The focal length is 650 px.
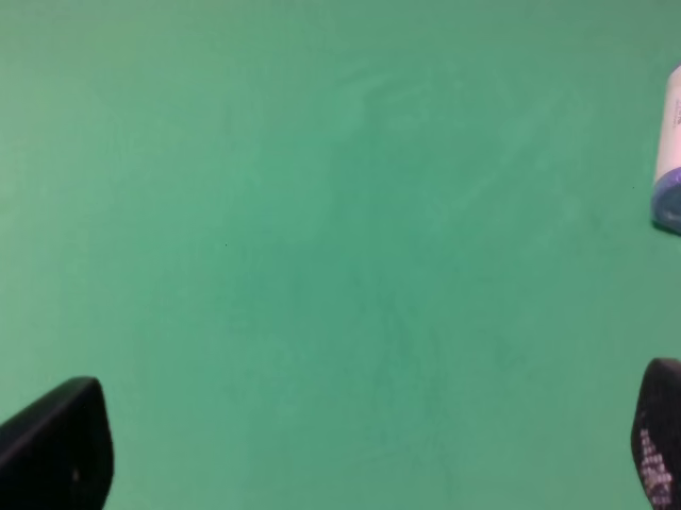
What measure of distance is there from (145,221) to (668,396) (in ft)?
1.166

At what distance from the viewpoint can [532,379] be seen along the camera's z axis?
365mm

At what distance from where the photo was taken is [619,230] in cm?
41.8

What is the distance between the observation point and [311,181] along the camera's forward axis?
1.404ft

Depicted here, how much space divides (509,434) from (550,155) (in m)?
0.198

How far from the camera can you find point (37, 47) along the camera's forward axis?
47.8cm

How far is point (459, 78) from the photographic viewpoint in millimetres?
480

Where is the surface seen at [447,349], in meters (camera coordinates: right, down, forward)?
(0.062, 0.056, 0.372)

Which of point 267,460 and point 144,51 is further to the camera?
point 144,51

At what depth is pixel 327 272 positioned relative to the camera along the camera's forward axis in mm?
394

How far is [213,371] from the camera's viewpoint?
36.0 centimetres

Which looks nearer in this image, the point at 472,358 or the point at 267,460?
the point at 267,460

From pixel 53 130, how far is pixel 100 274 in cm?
12.1

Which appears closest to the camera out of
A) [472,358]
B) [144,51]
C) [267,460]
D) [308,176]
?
[267,460]

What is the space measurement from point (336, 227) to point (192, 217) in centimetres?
9.2

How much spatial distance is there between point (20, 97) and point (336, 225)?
24.1 cm

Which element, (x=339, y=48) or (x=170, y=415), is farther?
(x=339, y=48)

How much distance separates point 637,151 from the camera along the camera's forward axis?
0.451 m

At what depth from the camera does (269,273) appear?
392 millimetres

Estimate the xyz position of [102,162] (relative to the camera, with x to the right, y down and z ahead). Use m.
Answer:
(-0.156, -0.059, 0.429)

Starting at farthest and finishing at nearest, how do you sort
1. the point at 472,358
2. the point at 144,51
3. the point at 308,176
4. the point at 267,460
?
the point at 144,51, the point at 308,176, the point at 472,358, the point at 267,460

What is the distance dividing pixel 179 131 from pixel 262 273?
0.126 meters

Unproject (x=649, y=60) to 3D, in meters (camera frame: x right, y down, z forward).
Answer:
(0.235, -0.145, 0.495)
